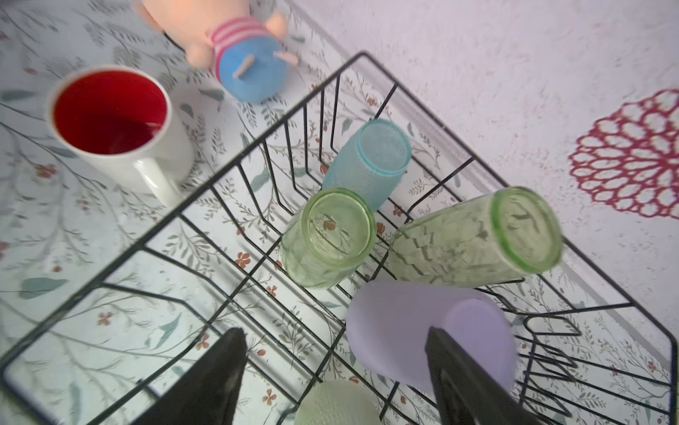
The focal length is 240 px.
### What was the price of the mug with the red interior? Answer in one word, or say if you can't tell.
Unknown

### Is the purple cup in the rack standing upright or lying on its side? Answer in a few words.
Lying on its side

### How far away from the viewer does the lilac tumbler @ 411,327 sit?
0.159 m

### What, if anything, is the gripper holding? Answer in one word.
Nothing

